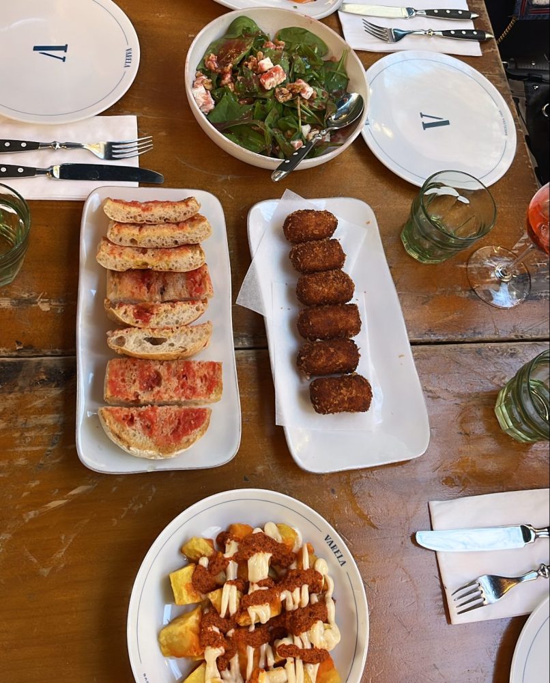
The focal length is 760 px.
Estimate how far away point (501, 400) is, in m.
0.956
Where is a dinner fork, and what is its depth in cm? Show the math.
Position in the image: (423, 31)
Edge pixels: (366, 30), (493, 35)
Span in pixels = √((493 - 366)² + (35 - 30)²) = 127 px
Actual span ≈ 19.0 cm
Distance from the camera = focal length · actual span / span in pixels = 760 · 19.0 / 127 = 113.7 cm
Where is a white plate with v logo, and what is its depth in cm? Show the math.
Position in the image: (437, 118)
Edge pixels: (369, 87), (514, 155)
Span in pixels = √((514 - 369)² + (155 - 87)²) = 160 px
Actual span ≈ 23.2 cm
Distance from the camera = focal length · actual span / span in pixels = 760 · 23.2 / 160 = 110.2 cm
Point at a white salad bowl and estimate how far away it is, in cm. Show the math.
Position in the image: (271, 28)
Edge pixels: (189, 50), (366, 106)
Span in pixels = √((366 - 189)² + (106 - 50)²) = 186 px
Actual span ≈ 24.9 cm
Distance from the camera = focal length · actual span / span in pixels = 760 · 24.9 / 186 = 101.7 cm
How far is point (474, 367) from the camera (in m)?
0.980
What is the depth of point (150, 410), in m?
0.830
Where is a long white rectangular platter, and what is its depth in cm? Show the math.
Position in the image: (101, 353)
Edge pixels: (144, 187), (158, 468)
Span in pixels = √((158 - 144)² + (468 - 187)²) = 281 px
Actual span ≈ 32.1 cm
Distance from the camera = focal length · actual span / span in pixels = 760 · 32.1 / 281 = 86.8 cm
